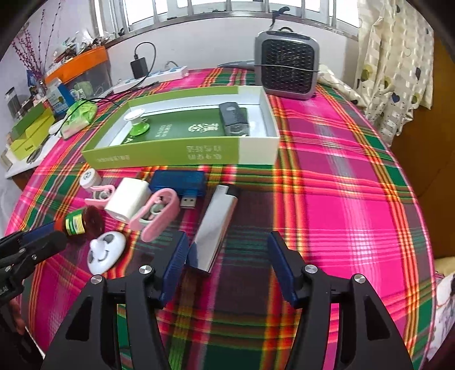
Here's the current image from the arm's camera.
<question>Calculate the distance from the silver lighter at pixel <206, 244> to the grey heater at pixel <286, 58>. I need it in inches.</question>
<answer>11.9 in</answer>
